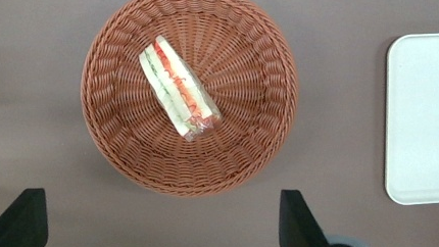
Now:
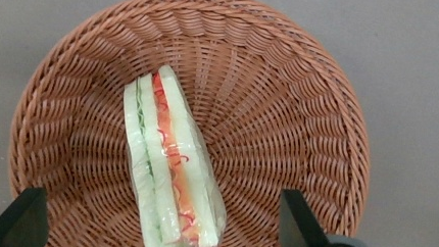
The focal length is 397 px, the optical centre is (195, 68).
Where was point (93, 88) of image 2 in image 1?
[120, 63]
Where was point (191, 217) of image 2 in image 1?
[194, 105]
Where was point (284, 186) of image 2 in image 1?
[252, 90]
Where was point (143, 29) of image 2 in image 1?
[139, 18]
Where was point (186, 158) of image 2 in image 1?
[184, 79]
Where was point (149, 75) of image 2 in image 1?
[151, 44]
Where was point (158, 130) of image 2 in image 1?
[165, 70]
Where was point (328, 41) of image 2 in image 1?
out of view
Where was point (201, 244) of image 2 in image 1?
[203, 116]
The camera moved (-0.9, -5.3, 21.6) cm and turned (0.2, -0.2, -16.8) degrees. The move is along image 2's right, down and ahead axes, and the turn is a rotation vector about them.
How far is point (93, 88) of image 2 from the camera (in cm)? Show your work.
Same point in image 1: (120, 63)
Lens distortion: small
With the camera's turn undone = (120, 63) rotated by (-0.2, 0.2, 16.8) degrees = (126, 43)
Disparity in y = 43 − 88 = -45 px
Pixels from centre = 43 − 68 = -25 px
Depth = (focal length × move down − pixels from centre × move ahead) ÷ disparity = (397 × (-5.3) − (-25) × 21.6) ÷ (-45) = (-2104.1 − (-540)) ÷ (-45) = -1564.1 ÷ (-45) = 34.8 cm
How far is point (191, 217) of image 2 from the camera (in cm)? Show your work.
Same point in image 1: (194, 105)
Lens distortion: small
With the camera's turn undone = (194, 105) rotated by (-0.2, 0.2, 16.8) degrees = (185, 105)
Disparity in y = 105 − 217 = -112 px
Pixels from centre = 105 − 68 = 37 px
Depth = (focal length × move down − pixels from centre × move ahead) ÷ disparity = (397 × (-5.3) − 37 × 21.6) ÷ (-112) = (-2104.1 − 799.2) ÷ (-112) = -2903.3 ÷ (-112) = 25.9 cm
